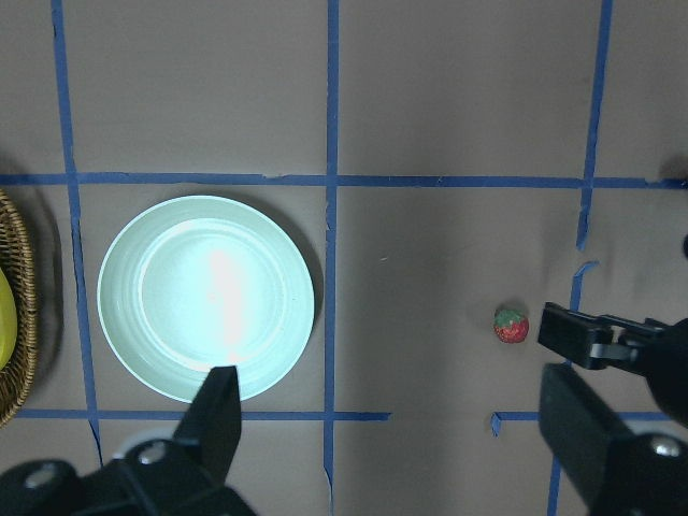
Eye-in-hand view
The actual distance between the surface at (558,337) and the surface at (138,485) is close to 34.9 centimeters.
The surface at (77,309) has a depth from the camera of 48.7 centimeters.
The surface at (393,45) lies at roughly 44.4 centimeters from the camera.
